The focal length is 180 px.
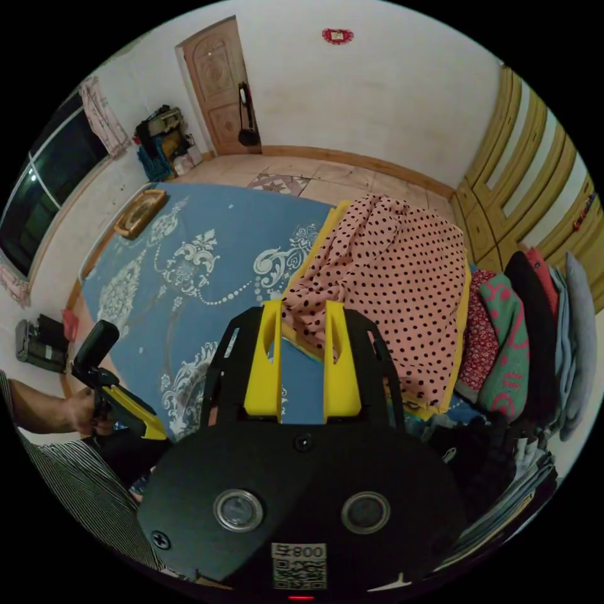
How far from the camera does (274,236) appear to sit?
70.1 centimetres

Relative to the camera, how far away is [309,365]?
0.509 meters

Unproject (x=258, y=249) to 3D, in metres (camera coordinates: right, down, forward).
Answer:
(-0.179, -0.237, 0.683)

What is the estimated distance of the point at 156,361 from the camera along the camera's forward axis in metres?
0.539

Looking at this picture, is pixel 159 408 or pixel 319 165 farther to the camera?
pixel 319 165

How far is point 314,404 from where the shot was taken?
1.531 feet

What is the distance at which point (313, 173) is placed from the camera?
78.50 inches

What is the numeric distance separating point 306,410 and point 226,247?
27.19 inches

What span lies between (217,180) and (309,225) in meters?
2.554

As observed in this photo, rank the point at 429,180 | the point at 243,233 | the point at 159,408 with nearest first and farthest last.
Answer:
the point at 159,408 → the point at 243,233 → the point at 429,180

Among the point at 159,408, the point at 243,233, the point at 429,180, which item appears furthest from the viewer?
the point at 429,180

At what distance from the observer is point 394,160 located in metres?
1.731

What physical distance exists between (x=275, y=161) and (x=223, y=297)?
8.982 feet

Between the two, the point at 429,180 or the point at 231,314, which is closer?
the point at 231,314

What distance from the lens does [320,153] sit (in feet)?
6.716

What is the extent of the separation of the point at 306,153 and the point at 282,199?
7.452 ft

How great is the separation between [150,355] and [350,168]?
2968 millimetres

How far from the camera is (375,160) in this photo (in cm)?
186.4

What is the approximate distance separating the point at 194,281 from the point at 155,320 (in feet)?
0.799

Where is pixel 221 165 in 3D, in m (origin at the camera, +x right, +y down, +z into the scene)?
(-1.436, -2.506, 2.327)

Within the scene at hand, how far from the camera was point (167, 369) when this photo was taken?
52.9 centimetres

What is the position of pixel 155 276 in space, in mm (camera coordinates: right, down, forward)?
(-717, -152, 672)

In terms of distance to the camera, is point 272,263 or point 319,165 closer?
point 272,263
